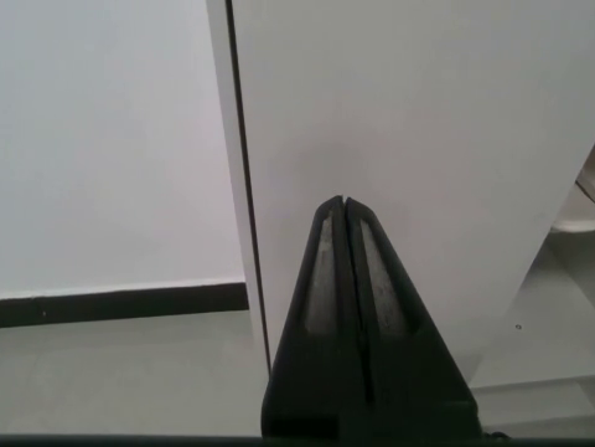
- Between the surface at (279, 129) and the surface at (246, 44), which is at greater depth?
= surface at (279, 129)
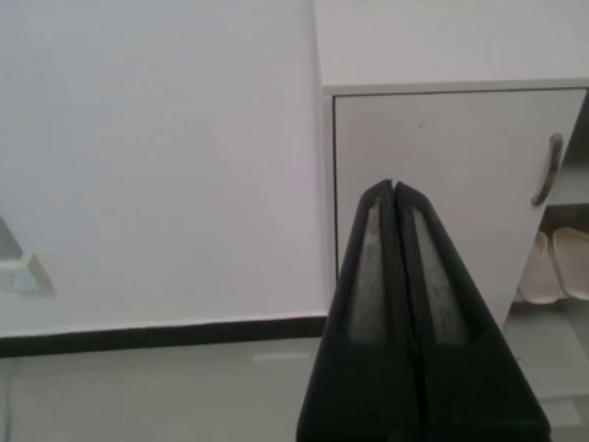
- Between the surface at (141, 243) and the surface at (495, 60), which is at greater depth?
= surface at (141, 243)
